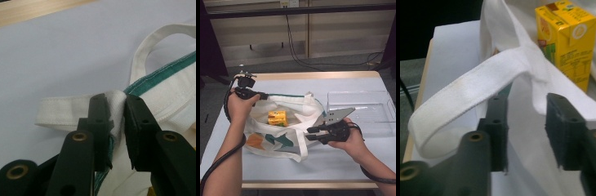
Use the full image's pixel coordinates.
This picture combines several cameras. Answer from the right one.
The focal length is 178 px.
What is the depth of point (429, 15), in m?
1.033
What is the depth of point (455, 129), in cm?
22.0
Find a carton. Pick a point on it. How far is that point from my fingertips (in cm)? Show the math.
Where the fingertips would meet: pixel (525, 107), depth ≈ 11.2 cm
Carton: pixel (566, 36), depth ≈ 16.7 cm
Ahead = object depth - fingertip depth = 16.7 - 11.2 = 5.5 cm
Right of the fingertips ≈ 4.4 cm
Down from the fingertips ≈ -6.4 cm
Distance = sqrt(ahead^2 + right^2 + down^2) = sqrt(5.5^2 + 4.4^2 + (-6.4)^2) = 9.5 cm
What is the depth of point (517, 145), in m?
0.190
